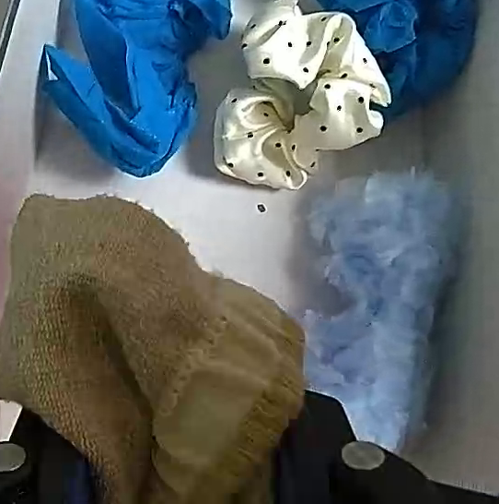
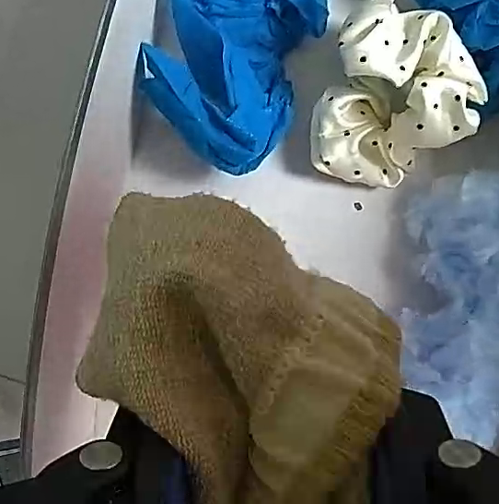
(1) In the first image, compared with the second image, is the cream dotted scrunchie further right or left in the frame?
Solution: left
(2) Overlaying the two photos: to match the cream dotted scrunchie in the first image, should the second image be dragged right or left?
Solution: left
